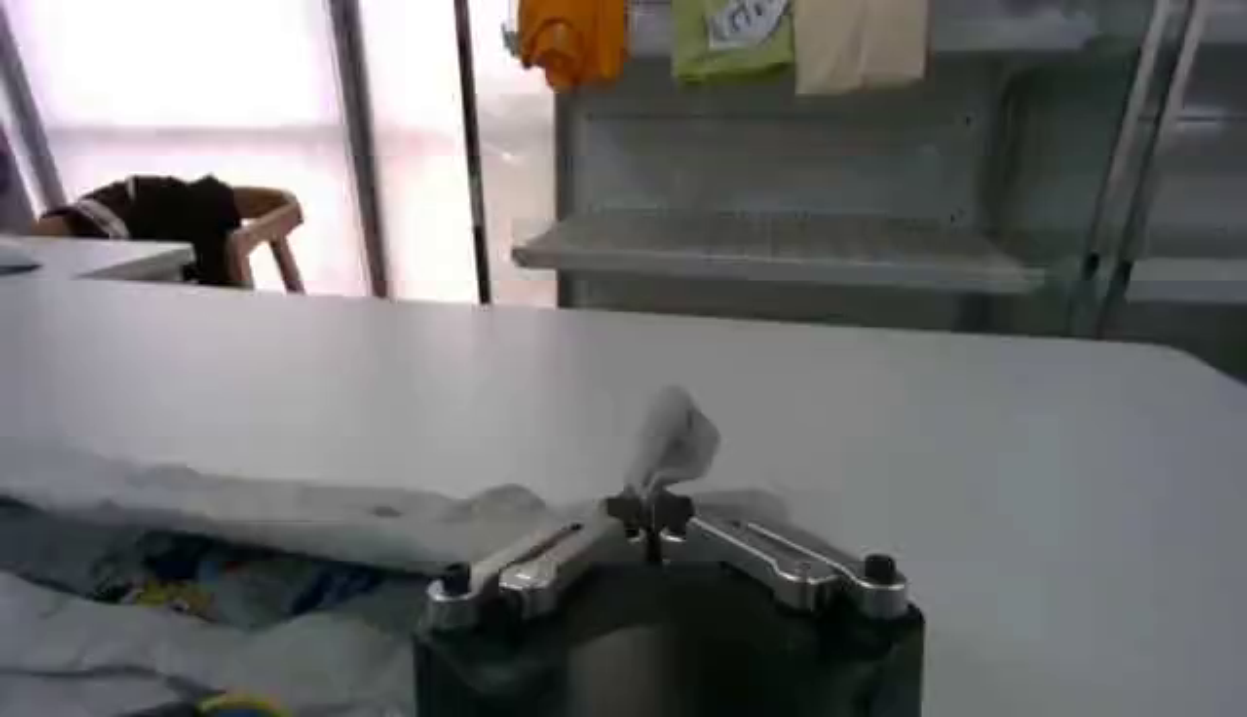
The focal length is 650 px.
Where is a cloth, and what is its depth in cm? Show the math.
Position in the image: (860, 36)
Endpoints: (795, 47), (926, 47)
Apparent size = 926 − 795 = 131 px
True size ≈ 19.0 cm
Distance from the camera = focal length × true size ÷ apparent size = 650 × 19.0 ÷ 131 = 94.3 cm
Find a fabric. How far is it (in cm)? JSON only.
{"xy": [573, 30], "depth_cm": 103.3}
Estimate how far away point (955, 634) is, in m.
0.254
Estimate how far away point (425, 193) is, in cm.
186.3
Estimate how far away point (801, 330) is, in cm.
58.9
